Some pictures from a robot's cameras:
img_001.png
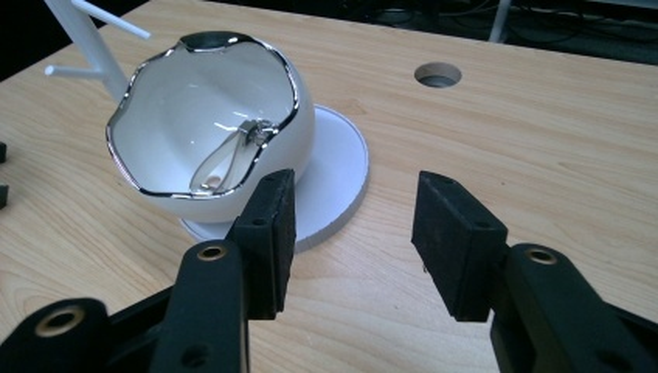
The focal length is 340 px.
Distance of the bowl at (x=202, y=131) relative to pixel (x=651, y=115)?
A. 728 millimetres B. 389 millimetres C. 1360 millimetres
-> B.
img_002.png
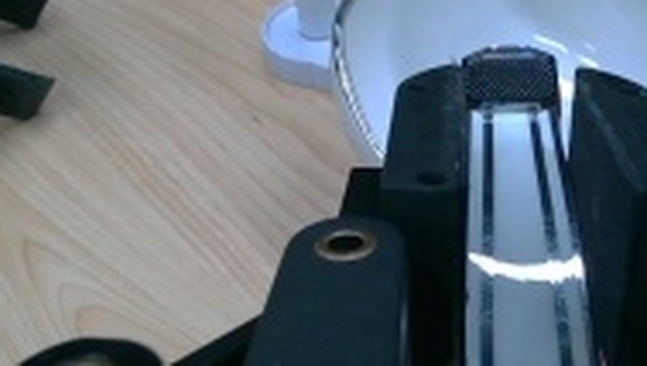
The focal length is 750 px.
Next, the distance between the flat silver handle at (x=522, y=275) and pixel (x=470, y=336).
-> 10 millimetres
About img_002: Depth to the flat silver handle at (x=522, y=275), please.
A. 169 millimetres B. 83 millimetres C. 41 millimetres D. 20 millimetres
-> B.
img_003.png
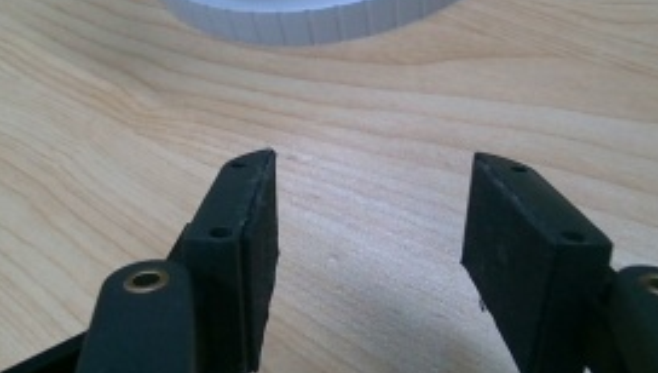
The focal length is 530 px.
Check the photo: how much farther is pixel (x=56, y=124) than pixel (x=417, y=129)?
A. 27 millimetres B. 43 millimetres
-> A.
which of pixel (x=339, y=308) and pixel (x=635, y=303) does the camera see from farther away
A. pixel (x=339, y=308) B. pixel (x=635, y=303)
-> A.
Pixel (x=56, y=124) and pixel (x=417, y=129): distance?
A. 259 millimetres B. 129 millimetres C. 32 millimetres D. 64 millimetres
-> B.
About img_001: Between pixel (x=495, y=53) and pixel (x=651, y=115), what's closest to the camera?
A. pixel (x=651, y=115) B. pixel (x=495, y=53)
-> A.
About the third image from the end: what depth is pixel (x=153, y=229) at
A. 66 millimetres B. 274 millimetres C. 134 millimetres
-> B.
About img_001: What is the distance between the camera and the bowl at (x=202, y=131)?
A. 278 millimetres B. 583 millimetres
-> A.
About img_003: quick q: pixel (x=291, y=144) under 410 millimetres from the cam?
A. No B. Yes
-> B.
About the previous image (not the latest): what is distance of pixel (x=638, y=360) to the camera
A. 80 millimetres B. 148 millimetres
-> A.
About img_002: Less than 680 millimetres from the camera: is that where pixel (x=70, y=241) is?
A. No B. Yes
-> B.
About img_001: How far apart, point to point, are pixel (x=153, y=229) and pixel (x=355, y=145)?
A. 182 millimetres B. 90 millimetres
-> A.
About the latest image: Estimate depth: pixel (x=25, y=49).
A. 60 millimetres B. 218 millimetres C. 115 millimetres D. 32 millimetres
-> B.
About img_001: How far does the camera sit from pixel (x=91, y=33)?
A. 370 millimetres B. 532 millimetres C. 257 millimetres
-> C.
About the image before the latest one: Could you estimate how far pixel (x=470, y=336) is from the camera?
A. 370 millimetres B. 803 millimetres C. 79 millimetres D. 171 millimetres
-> C.
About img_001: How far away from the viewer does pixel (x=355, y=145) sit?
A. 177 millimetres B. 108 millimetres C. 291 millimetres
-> C.
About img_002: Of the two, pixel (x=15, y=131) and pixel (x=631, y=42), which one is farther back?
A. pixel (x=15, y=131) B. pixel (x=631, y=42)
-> A.
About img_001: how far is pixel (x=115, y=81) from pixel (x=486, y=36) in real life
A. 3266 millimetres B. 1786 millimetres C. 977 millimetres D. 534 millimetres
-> B.
